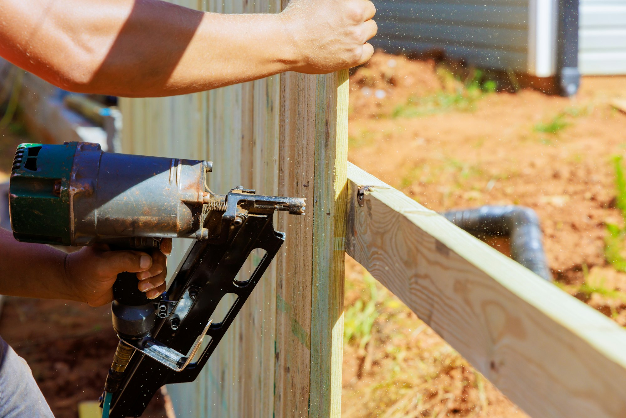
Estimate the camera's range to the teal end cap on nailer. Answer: about 102.1 centimetres
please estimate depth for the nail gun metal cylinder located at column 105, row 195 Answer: about 101.5 centimetres
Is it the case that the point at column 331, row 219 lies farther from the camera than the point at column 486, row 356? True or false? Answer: true
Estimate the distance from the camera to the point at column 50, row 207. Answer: about 101.6 centimetres
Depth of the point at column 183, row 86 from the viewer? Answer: about 93.1 centimetres
